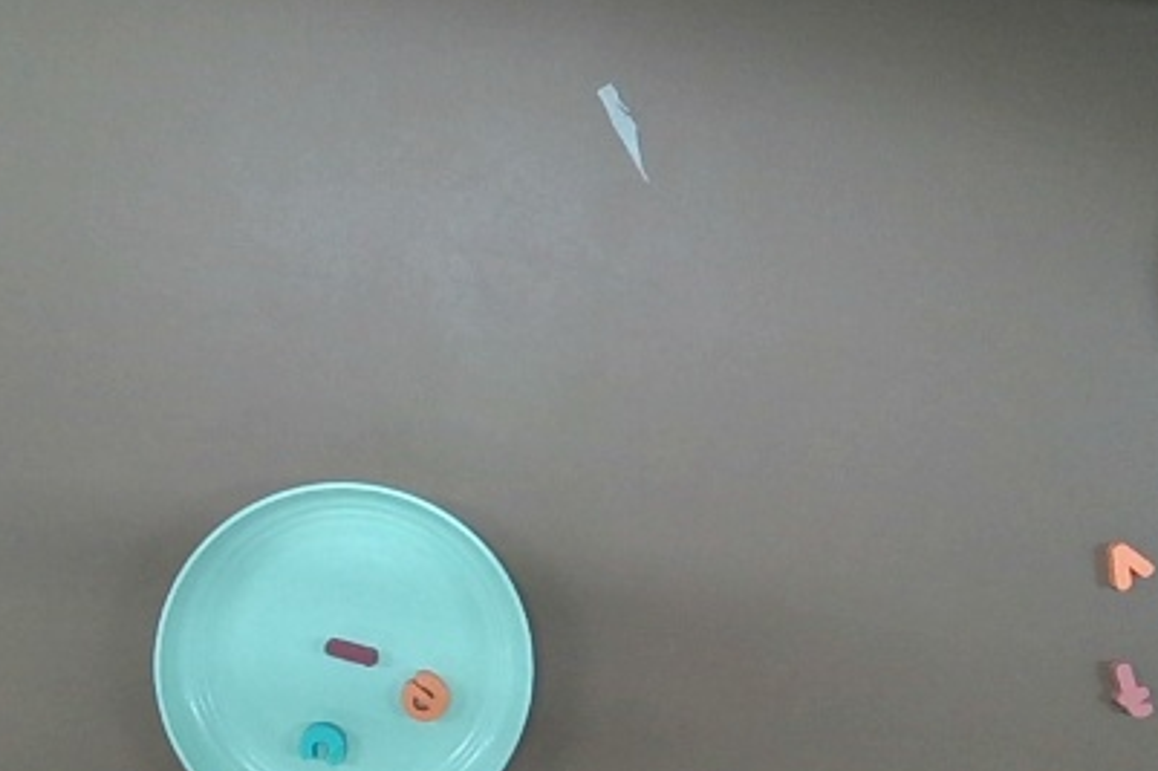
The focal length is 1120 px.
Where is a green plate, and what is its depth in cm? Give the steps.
Location: (356, 561)
Edge pixels: (154, 667), (532, 667)
Size in pixels = 532 - 154 = 378 px
Actual size ≈ 19.9 cm
Depth = focal length · actual size / size in pixels = 1120 · 19.9 / 378 = 59.0 cm
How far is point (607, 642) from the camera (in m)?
0.610
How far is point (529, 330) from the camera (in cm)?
59.6
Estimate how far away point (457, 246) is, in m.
0.592
